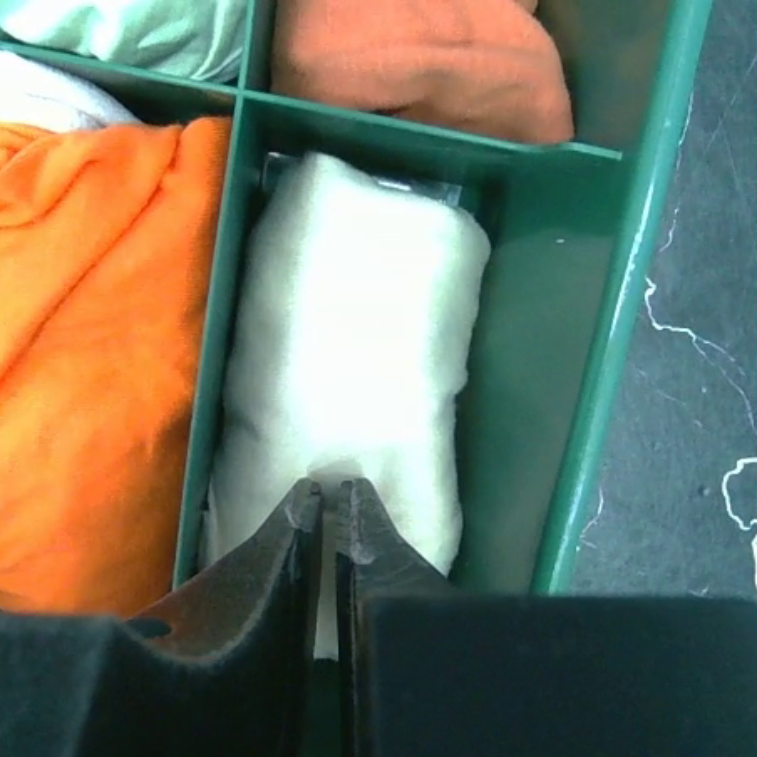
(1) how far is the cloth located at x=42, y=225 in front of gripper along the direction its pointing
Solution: 0.6 inches
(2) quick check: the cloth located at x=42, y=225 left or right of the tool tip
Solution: Left
